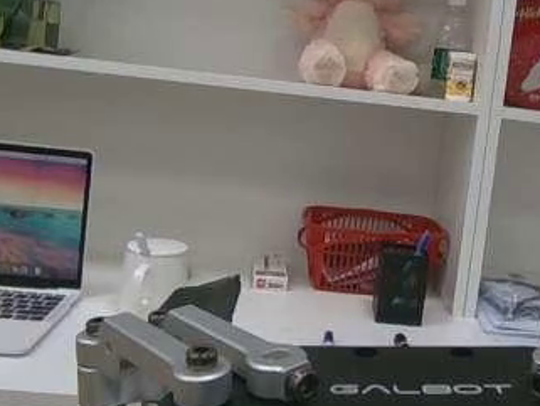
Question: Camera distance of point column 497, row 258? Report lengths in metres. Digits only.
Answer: 1.292

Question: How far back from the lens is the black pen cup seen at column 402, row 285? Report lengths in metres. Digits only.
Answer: 1.006

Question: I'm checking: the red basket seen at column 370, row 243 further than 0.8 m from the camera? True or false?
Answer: true

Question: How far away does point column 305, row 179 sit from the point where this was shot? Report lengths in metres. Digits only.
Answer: 1.280

